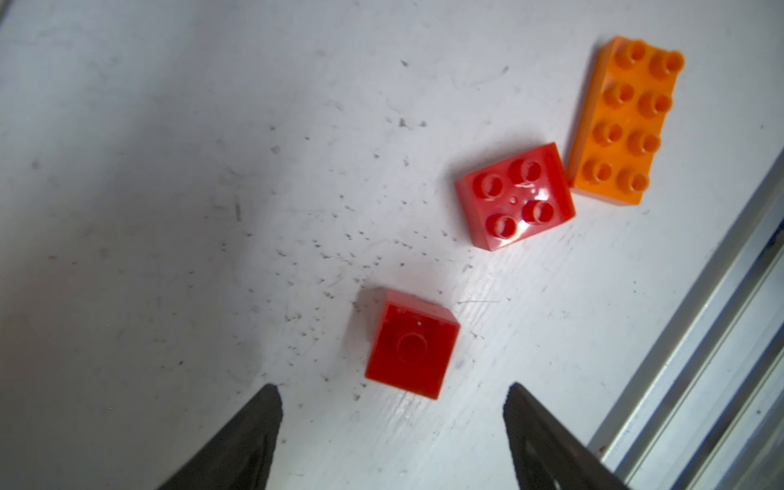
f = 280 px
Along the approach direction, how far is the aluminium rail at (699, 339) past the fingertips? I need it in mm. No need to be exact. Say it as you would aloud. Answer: Thirty-eight millimetres.
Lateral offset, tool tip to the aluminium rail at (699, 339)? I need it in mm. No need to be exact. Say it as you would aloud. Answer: Right by one hundred fifty-three millimetres.
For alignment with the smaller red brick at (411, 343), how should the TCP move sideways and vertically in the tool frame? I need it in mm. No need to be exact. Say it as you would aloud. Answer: Right by nine millimetres / up by two millimetres.
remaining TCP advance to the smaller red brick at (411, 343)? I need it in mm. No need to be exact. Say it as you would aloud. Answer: Twenty millimetres.
